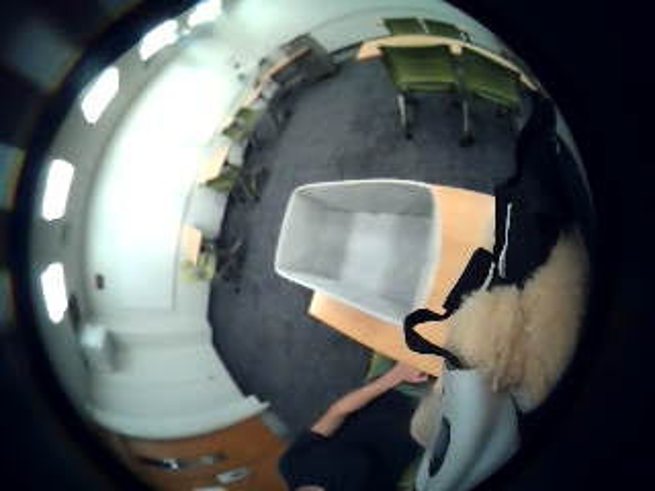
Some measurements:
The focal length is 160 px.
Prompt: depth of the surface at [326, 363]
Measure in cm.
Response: 110.0

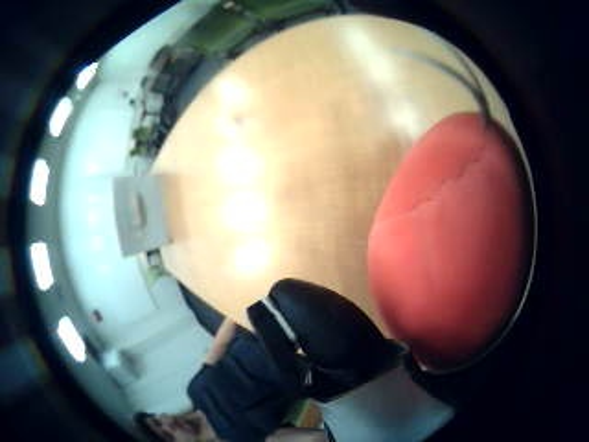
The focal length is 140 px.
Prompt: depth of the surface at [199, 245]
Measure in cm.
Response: 26.8

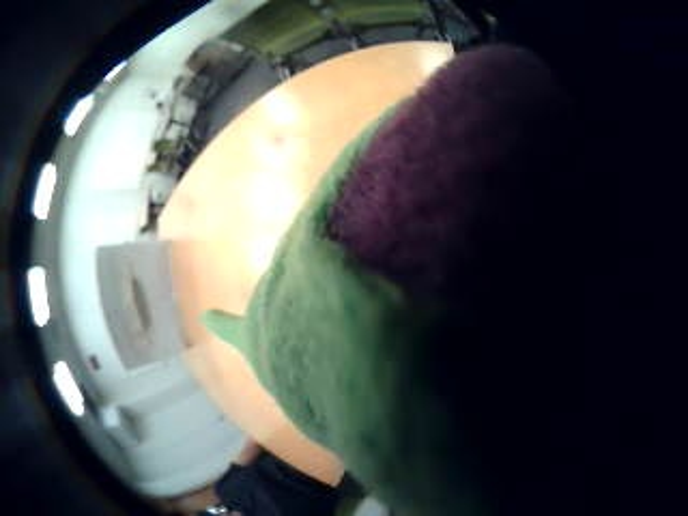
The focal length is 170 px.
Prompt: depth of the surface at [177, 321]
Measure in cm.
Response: 25.6

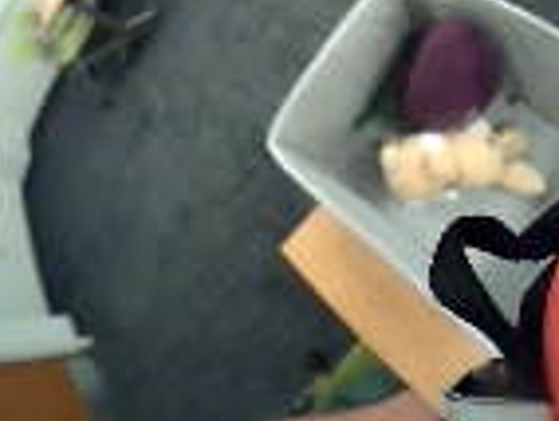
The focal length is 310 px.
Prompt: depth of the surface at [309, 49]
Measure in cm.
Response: 132.2

